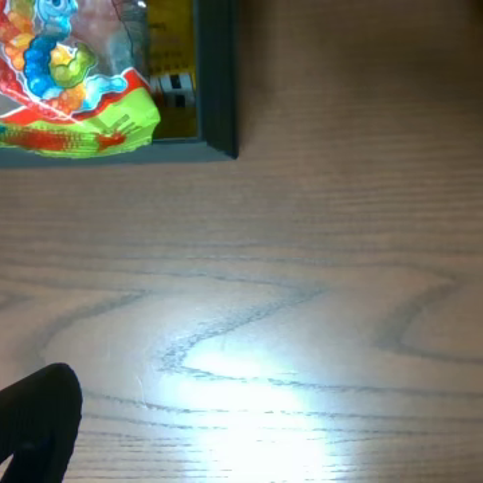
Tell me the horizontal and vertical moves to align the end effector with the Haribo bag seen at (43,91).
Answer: 0.101m left and 0.053m up
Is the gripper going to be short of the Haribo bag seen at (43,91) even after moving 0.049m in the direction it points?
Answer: yes
